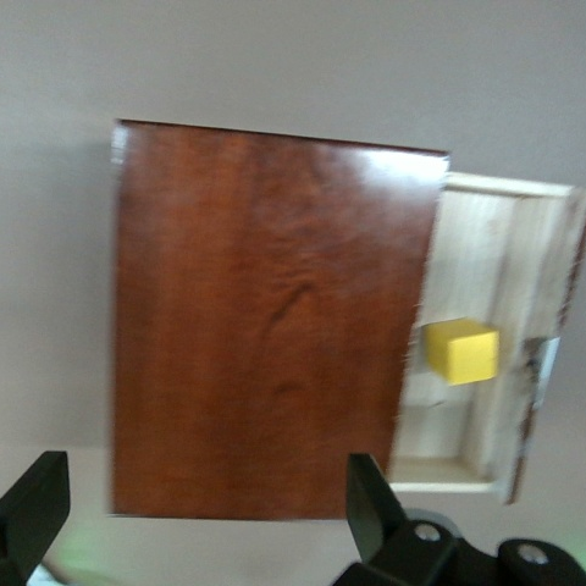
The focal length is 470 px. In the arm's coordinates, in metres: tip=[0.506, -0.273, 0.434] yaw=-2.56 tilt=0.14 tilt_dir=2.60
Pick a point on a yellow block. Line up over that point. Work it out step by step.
Yellow block: pixel (462, 347)
Where the gripper would land: (206, 314)
Offset right in the image ≈ 0.246 m
Offset up in the image ≈ -0.054 m
Image right, in the arm's axes = (cos(yaw), sin(yaw)) = (cos(-2.56), sin(-2.56)) = (-0.836, -0.549)
Image up, in the arm's axes = (-sin(yaw), cos(yaw)) = (0.549, -0.836)
Move = offset right * image right + offset up * image up = 0.246 * (-0.836, -0.549) + (-0.054) * (0.549, -0.836) = (-0.235, -0.090) m
Target = tip + move = (0.506, -0.273) + (-0.235, -0.090) = (0.271, -0.363) m
Length of the move = sqrt((-0.235)^2 + (-0.090)^2) = 0.252 m
Lined up to begin with (within 0.02 m)? 0.252 >= 0.02, so no
